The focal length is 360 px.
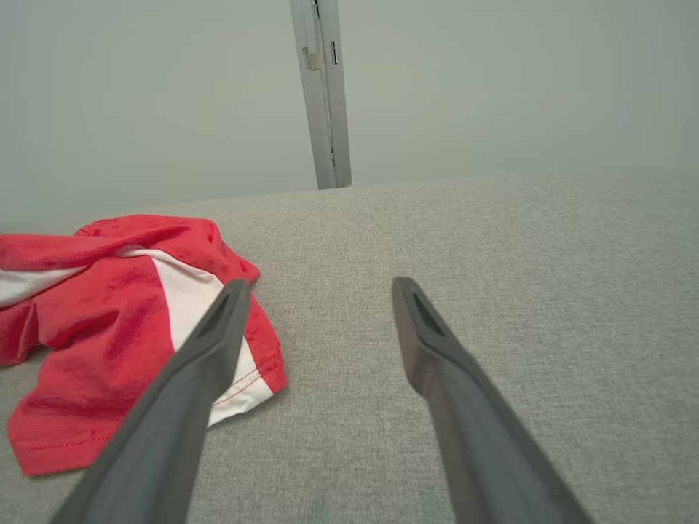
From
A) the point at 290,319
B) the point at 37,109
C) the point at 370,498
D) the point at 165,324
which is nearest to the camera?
the point at 370,498

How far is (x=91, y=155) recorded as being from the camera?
1.989 feet

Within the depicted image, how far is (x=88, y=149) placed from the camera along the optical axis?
0.600 metres

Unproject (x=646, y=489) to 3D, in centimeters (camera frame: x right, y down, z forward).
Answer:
(12.4, 9.5, 15.8)

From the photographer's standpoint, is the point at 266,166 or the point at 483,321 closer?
the point at 483,321

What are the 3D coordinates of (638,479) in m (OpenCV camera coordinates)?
(0.123, 0.093, 0.161)

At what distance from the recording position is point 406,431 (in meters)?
0.178

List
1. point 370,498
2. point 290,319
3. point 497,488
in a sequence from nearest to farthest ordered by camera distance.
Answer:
1. point 497,488
2. point 370,498
3. point 290,319

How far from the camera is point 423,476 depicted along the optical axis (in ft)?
0.535

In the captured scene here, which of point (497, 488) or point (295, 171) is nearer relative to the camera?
point (497, 488)

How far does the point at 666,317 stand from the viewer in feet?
0.747

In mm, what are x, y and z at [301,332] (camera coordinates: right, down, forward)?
(-32, 46, 230)

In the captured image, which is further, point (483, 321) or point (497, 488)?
point (483, 321)

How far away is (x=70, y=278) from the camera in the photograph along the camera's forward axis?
0.688 feet

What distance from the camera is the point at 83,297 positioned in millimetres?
188

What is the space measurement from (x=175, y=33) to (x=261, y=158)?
0.707ft

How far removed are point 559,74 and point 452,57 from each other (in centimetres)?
14.2

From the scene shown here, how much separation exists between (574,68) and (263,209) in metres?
0.446

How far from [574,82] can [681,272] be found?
355 mm

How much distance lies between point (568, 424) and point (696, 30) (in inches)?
22.22

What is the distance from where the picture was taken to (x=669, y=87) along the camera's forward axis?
498 millimetres

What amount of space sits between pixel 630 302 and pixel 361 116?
419 millimetres

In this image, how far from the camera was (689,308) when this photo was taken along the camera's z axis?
0.765 feet
